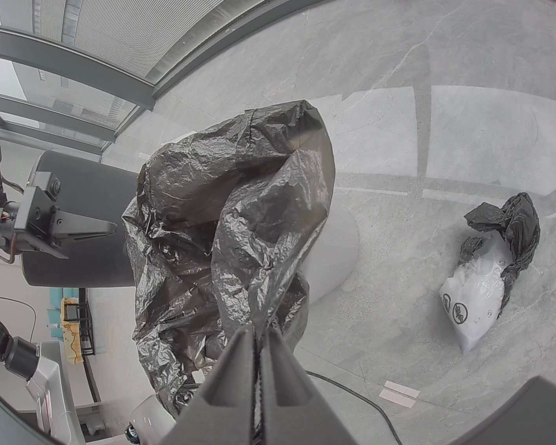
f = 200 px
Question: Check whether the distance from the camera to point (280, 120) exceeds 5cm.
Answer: yes

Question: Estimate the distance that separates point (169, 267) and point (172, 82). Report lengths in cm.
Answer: Approximately 122.7cm.

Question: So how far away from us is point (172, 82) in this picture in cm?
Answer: Around 91.9cm.

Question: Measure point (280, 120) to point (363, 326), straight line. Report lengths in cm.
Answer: 32.9cm or so.

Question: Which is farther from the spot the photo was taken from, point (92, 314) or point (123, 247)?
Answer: Point (92, 314) is further away.

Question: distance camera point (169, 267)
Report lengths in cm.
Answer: Roughly 18.1cm from the viewpoint.

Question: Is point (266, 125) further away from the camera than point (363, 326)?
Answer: no

